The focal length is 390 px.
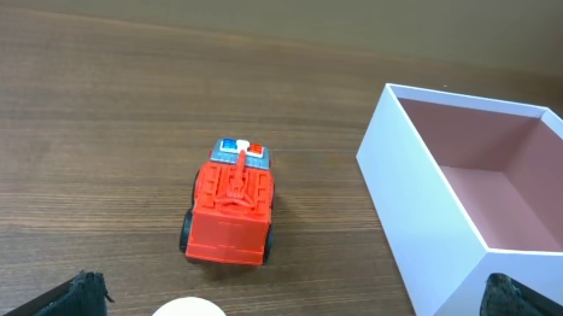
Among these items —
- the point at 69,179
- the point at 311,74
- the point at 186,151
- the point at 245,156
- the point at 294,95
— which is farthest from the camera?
the point at 311,74

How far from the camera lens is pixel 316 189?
1.189 ft

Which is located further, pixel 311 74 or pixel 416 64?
pixel 416 64

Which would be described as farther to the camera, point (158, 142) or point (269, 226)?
point (158, 142)

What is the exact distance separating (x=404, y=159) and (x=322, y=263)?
0.343 feet

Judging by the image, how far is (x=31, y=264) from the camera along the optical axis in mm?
254

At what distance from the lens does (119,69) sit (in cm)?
45.4

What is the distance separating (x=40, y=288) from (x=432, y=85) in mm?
559

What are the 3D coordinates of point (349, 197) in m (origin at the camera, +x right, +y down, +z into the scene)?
(0.063, 0.036, 0.364)

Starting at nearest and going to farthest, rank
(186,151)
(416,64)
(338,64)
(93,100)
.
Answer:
(186,151) < (93,100) < (338,64) < (416,64)

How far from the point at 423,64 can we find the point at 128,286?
58.5 cm

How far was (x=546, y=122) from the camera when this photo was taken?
38.9 cm

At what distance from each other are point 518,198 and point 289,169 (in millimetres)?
255

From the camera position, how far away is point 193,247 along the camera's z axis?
246mm

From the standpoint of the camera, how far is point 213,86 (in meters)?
0.466

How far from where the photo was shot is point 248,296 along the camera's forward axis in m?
0.267

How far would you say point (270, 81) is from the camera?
0.505m

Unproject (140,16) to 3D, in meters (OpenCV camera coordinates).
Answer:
(-0.200, -0.202, 0.561)

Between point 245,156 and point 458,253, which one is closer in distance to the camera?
point 458,253

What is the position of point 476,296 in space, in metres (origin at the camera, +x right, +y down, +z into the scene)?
(0.126, 0.089, 0.247)

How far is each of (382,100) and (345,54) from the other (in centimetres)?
28.7

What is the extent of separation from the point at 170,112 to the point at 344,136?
189 millimetres

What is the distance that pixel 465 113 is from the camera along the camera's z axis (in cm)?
38.6
